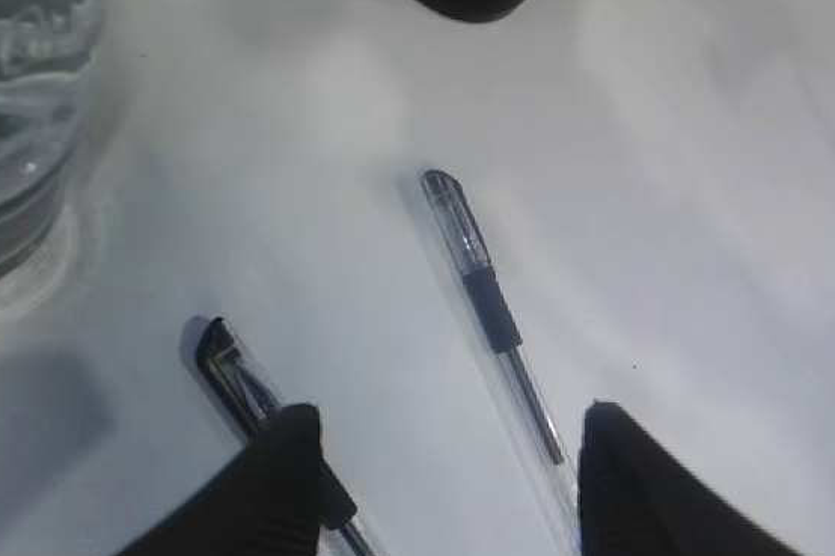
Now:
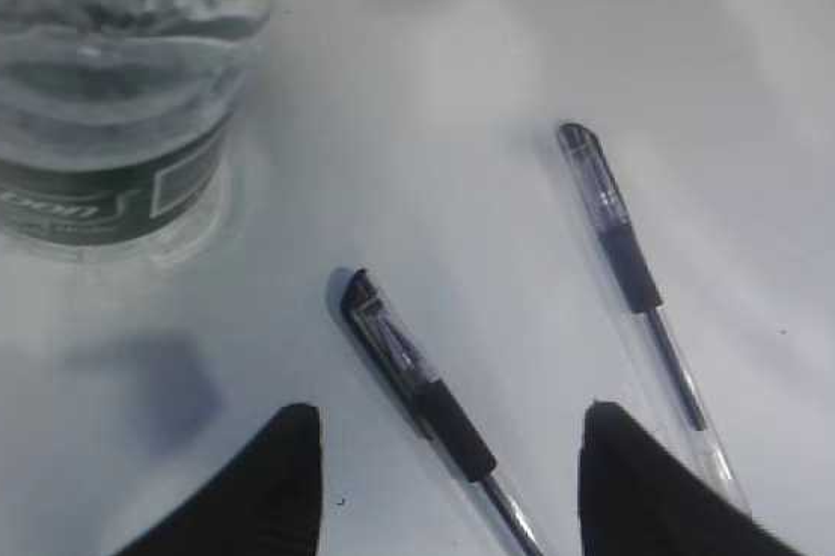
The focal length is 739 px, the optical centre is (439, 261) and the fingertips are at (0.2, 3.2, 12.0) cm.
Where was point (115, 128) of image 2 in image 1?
out of view
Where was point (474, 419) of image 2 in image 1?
[333, 464]
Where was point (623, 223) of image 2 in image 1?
[485, 267]
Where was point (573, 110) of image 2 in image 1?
[435, 156]
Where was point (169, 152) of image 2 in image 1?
out of view
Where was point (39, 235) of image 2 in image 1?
out of view
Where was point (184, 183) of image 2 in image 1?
[15, 236]
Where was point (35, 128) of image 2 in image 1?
out of view
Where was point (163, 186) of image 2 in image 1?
out of view
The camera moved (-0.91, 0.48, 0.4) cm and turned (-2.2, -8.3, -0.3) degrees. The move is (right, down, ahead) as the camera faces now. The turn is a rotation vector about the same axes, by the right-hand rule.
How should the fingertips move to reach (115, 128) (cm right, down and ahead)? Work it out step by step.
Same point in image 1: out of view, so can't triangulate
Depth by eye ≈ 10.7 cm
Right of the camera = (x - centre x) × depth / focal length = (115 - 439) × 10.7 / 739 = -4.7 cm
Down from the camera = (y - centre y) × depth / focal length = (128 - 261) × 10.7 / 739 = -1.9 cm
Offset = (right, down, depth) - fingertips = (-4.7, -1.9, 10.7) - (0.2, 3.2, 12.0) = (-4.9, -5.1, -1.3) cm
Between the fingers? no
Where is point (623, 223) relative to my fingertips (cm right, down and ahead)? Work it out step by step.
Same point in image 1: (485, 267)
Lens distortion: small
Without the rotation = (485, 267) rotated by (2.2, 8.3, 0.3) degrees = (594, 239)
Disparity in x = 594 - 623 = -29 px
Pixels from centre = 594 - 439 = 155 px
Depth = (focal length × move right - pixels from centre × move ahead) / disparity = (739 × (-0.91) - 155 × 0.4) / (-29) = (-672.49 - 62) / (-29) = -734.49 / (-29) = 25.3 cm
Right of the camera = (x - centre x) × depth / focal length = (623 - 439) × 25.3 / 739 = 6.3 cm
Down from the camera = (y - centre y) × depth / focal length = (223 - 261) × 25.3 / 739 = -1.3 cm
Offset = (right, down, depth) - fingertips = (6.3, -1.3, 25.3) - (0.2, 3.2, 12.0) = (6.1, -4.5, 13.3) cm
Between the fingers? no
